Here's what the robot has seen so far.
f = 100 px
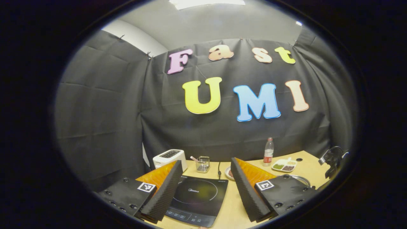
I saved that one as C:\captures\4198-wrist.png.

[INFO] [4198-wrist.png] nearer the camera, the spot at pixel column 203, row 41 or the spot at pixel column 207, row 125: the spot at pixel column 207, row 125
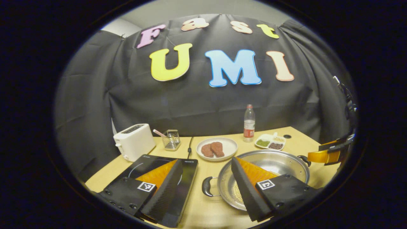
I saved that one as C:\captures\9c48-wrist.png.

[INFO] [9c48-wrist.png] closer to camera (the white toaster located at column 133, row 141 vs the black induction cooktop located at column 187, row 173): the black induction cooktop
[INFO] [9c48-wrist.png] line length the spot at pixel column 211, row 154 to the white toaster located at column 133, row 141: 40.1 cm
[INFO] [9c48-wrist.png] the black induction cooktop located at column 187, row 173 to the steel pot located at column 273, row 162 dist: 31.8 cm
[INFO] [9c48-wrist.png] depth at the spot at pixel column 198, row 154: 45.6 cm
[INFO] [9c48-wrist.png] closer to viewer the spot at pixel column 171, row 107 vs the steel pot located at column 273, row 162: the steel pot located at column 273, row 162
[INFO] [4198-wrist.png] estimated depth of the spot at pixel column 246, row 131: 73.0 cm
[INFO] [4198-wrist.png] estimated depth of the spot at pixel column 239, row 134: 74.3 cm
